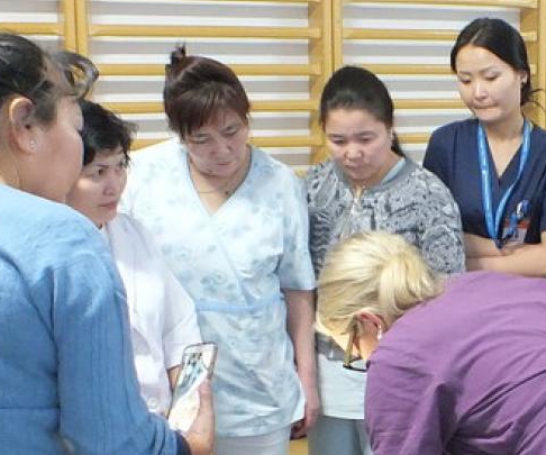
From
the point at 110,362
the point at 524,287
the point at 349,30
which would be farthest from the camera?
the point at 349,30

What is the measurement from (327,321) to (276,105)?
2.68 m

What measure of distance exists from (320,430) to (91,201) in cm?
84

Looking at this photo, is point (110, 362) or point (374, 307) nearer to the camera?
point (110, 362)

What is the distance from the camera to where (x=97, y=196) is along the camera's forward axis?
2072 millimetres

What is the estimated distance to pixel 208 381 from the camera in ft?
5.26

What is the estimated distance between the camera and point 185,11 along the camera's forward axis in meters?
4.14

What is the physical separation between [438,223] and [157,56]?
1.92 m

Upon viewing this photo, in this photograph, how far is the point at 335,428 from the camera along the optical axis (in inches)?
101

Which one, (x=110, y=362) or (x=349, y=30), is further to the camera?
(x=349, y=30)

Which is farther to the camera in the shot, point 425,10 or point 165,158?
point 425,10

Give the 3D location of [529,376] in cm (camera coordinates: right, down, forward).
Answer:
(32, 19, 138)

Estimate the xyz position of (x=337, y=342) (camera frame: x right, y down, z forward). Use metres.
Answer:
(0.09, 0.17, 1.65)

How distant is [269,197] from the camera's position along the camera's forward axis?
7.98 feet

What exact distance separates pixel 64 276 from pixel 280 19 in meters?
3.18

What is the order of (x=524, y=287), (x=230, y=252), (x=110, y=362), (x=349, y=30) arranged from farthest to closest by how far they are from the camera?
(x=349, y=30), (x=230, y=252), (x=524, y=287), (x=110, y=362)

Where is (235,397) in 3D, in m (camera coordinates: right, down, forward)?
(-0.08, 0.36, 2.40)

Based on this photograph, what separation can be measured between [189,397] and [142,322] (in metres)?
0.58

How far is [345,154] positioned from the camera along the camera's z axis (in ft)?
8.23

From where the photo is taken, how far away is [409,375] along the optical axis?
142 centimetres

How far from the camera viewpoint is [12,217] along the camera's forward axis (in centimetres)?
123

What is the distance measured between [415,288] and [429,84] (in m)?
3.08

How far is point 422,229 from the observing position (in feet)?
8.18
